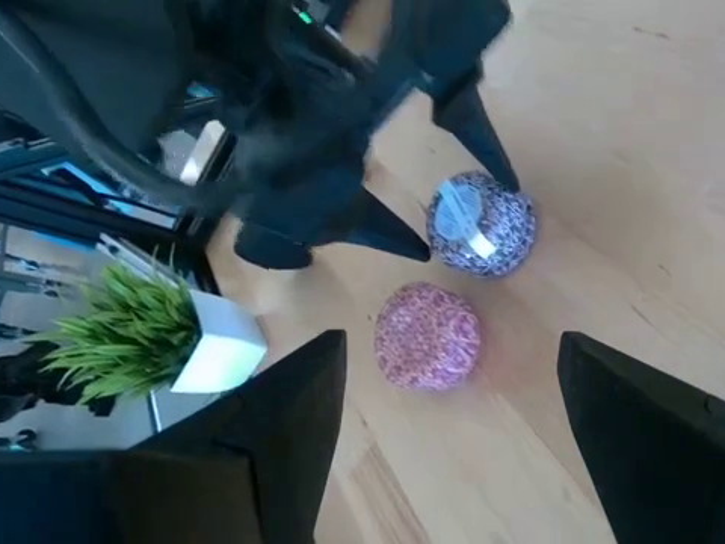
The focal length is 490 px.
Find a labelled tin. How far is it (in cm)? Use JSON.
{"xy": [482, 224], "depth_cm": 27.1}
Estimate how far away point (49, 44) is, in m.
0.14
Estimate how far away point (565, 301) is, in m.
0.27
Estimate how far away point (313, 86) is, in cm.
19.7
